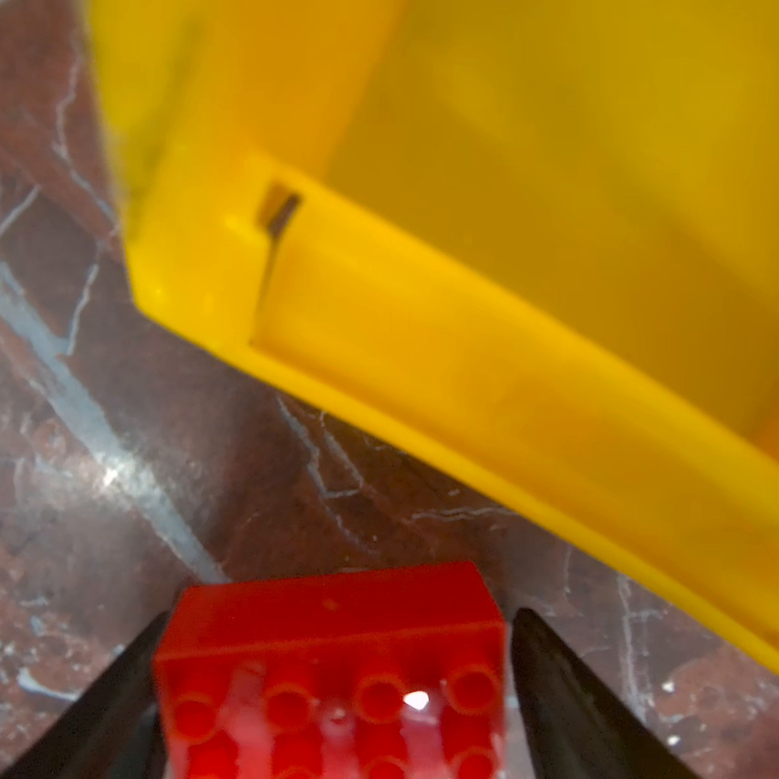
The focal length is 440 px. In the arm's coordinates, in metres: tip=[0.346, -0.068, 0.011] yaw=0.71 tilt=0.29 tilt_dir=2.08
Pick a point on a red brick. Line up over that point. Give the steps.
Red brick: at (332, 680)
Where the gripper would land: (341, 640)
Error right in the image ≈ -0.003 m
Error up in the image ≈ 0.006 m (measured parallel to the ground, though from here the point appears below the landing spot)
Image right, in the arm's axes = (cos(yaw), sin(yaw)) = (cos(0.71), sin(0.71)) = (0.758, 0.652)
Image up, in the arm's axes = (-sin(yaw), cos(yaw)) = (-0.652, 0.758)
Move = error right · image right + error up · image up = -0.003 · (0.758, 0.652) + 0.006 · (-0.652, 0.758) = (-0.006, 0.003) m
New position = tip + move = (0.346, -0.068) + (-0.006, 0.003) = (0.340, -0.065) m
Length of the move = √((-0.006)² + 0.003²) = 0.007 m
Already lined up (within 0.02 m)? 0.007 < 0.02, so yes
